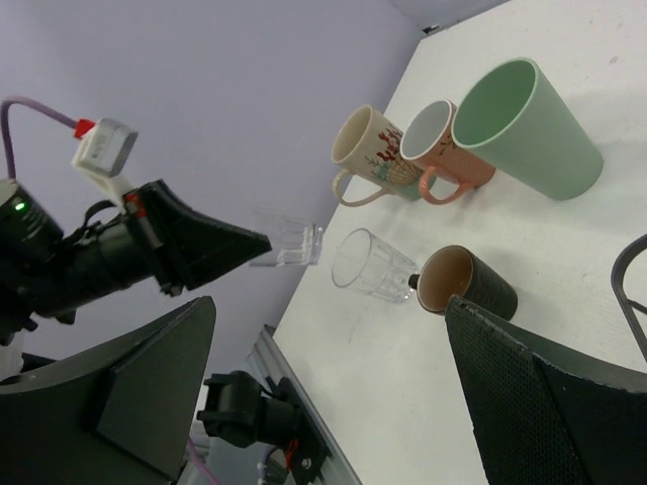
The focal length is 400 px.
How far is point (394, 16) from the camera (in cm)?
83.7
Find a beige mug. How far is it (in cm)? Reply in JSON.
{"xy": [367, 141], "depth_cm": 52.1}
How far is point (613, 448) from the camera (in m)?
0.060
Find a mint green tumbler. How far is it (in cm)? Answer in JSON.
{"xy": [524, 147], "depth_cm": 32.6}
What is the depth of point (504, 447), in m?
0.097
